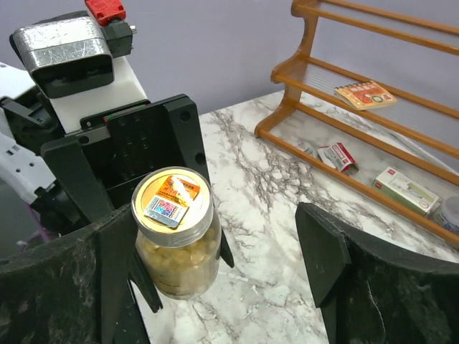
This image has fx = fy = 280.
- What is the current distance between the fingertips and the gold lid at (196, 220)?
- ~2.0cm.
